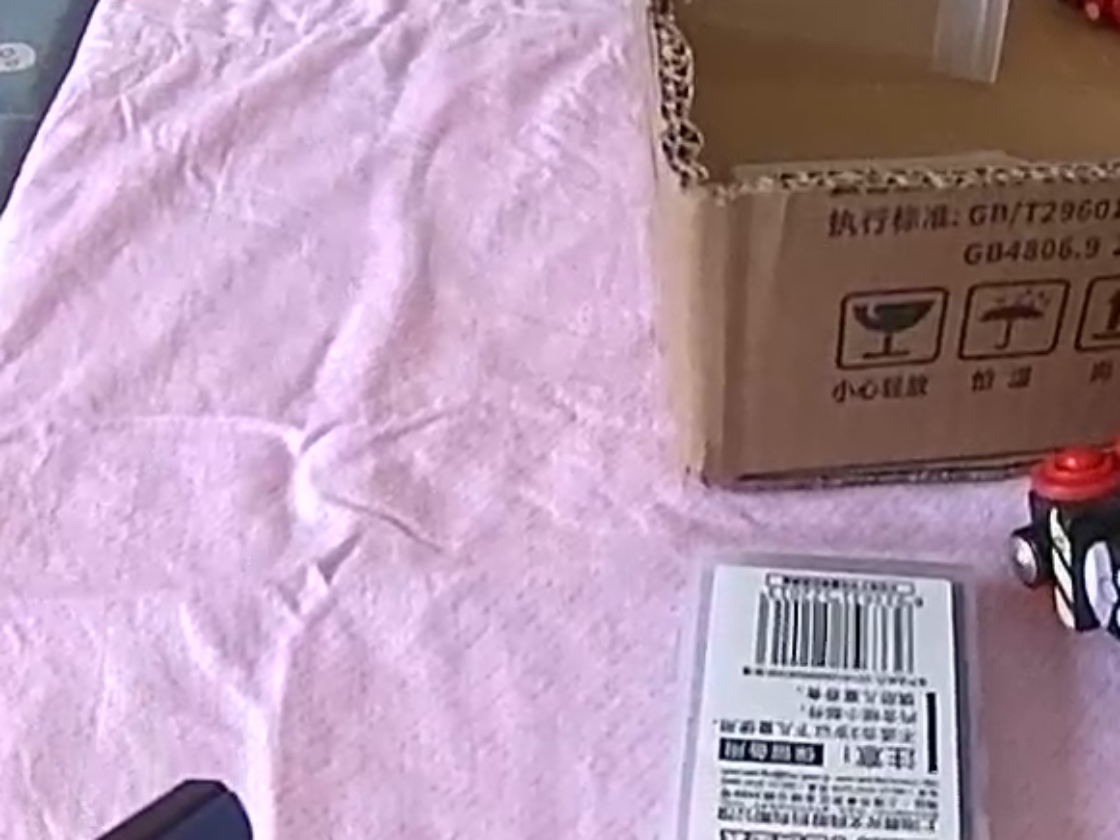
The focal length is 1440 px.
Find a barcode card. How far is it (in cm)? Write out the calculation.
Position in the image: (829, 688)
Opposite edges: (691, 760), (962, 764)
Apparent size = √((962 − 691)² + (764 − 760)²) = 271 px
Physical size ≈ 4.7 cm
Depth = focal length × physical size / apparent size = 1440 × 4.7 / 271 = 25.0 cm
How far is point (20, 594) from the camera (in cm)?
27.3
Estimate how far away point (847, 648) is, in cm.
25.9
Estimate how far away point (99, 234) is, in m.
0.355
